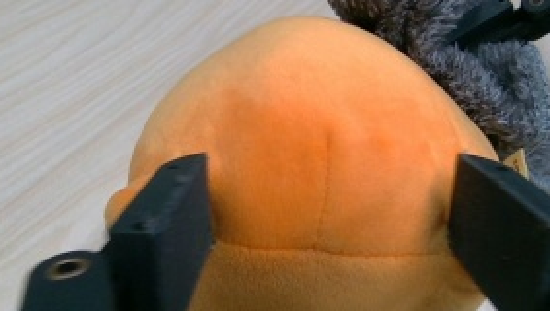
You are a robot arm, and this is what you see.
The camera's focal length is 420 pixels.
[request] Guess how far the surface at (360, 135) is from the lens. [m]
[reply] 0.093 meters.
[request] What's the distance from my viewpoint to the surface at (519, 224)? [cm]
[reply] 7.3 centimeters.
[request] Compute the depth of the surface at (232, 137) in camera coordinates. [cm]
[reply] 9.7 centimeters.
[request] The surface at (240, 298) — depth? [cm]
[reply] 10.0 centimeters.
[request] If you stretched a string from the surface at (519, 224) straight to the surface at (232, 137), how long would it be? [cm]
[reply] 6.1 centimeters.
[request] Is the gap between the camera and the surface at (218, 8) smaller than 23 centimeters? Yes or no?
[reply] No.
